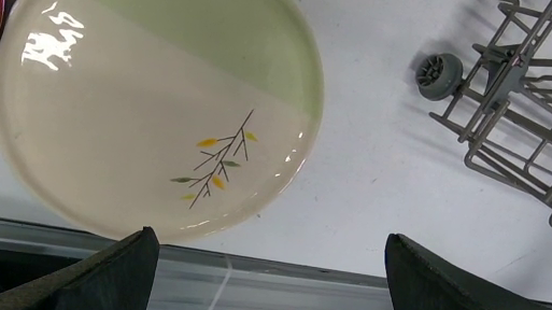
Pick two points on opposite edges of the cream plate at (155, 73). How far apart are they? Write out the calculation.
Physical size ≈ 20.7 cm
Edge pixels: (5, 32), (307, 150)
Size in the image = √((307 − 5)² + (150 − 32)²) = 324 px
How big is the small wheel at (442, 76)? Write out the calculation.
Physical size ≈ 3.2 cm
Edge pixels: (416, 76), (462, 76)
Size in the image = 462 − 416 = 46 px
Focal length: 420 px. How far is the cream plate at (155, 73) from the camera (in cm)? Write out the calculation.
Distance = focal length × physical size / size in the image = 420 × 20.7 / 324 = 26.8 cm
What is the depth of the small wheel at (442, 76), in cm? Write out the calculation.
Distance = focal length × physical size / size in the image = 420 × 3.2 / 46 = 29.2 cm
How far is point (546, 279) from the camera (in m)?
0.636
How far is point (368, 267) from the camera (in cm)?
46.0
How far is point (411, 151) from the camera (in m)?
0.385
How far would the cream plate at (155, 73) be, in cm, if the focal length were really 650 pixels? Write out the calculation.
Distance = focal length × physical size / size in the image = 650 × 20.7 / 324 = 41.5 cm
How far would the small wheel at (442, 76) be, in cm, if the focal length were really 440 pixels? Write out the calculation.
Distance = focal length × physical size / size in the image = 440 × 3.2 / 46 = 30.6 cm
